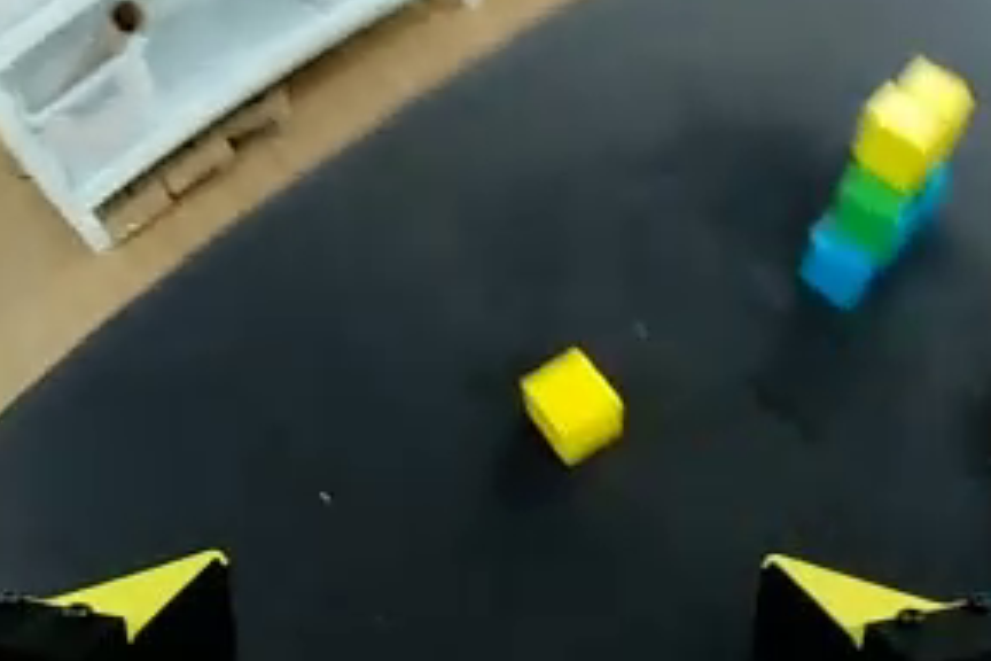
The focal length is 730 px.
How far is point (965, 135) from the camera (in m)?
0.385
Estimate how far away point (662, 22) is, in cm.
48.5
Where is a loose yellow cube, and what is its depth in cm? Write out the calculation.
Location: (566, 401)
Opposite edges: (540, 365), (605, 446)
Size in pixels = sqrt((605 - 540)^2 + (446 - 365)^2) = 104 px
Actual size ≈ 4.5 cm
Depth = focal length * actual size / size in pixels = 730 * 4.5 / 104 = 31.6 cm
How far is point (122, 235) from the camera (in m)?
1.499
